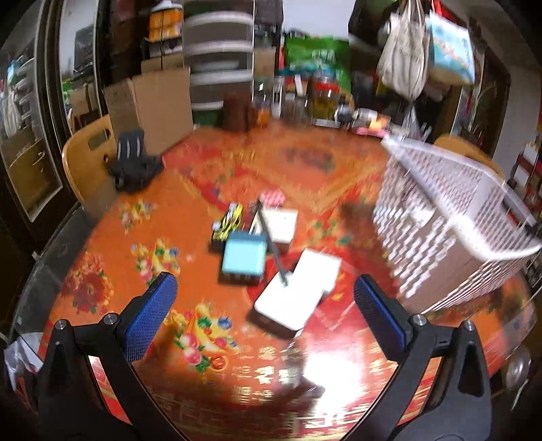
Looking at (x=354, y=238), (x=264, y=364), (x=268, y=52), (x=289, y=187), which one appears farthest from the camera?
(x=268, y=52)

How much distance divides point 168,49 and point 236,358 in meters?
1.345

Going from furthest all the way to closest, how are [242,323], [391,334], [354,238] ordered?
[354,238] > [242,323] > [391,334]

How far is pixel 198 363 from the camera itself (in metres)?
0.148

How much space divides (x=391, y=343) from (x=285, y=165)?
39.5 cm

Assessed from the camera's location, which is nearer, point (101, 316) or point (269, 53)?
point (101, 316)

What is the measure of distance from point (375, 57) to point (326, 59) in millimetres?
460

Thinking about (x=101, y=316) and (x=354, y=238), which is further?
(x=354, y=238)

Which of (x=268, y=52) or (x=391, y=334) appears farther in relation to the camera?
(x=268, y=52)

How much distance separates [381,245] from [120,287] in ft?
1.154

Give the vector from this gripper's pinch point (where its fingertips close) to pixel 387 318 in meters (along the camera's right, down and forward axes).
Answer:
(0.051, 0.009, -0.062)

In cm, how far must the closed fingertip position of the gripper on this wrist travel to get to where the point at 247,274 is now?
7.8

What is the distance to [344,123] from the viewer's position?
0.613 meters

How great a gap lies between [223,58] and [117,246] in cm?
61.2

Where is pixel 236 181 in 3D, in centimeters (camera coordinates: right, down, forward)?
(-5.1, -5.9, 37.5)

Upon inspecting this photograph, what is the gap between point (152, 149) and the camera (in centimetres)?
41.4

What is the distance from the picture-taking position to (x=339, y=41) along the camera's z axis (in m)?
0.812

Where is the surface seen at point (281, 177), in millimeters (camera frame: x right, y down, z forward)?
(31, -68, 389)

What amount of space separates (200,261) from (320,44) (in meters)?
1.226

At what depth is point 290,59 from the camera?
951 mm

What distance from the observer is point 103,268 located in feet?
0.701

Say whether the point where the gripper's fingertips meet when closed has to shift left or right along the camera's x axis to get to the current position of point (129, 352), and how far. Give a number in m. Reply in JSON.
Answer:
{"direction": "left", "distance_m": 0.051}

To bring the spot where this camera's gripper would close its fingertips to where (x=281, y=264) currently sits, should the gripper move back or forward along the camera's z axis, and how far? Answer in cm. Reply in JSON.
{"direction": "forward", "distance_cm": 6.5}

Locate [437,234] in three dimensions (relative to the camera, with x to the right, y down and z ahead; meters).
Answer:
(0.149, 0.018, 0.134)

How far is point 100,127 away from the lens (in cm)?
45.6

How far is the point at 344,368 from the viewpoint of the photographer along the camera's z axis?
0.145 meters

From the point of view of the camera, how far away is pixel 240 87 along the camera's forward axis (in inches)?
22.71
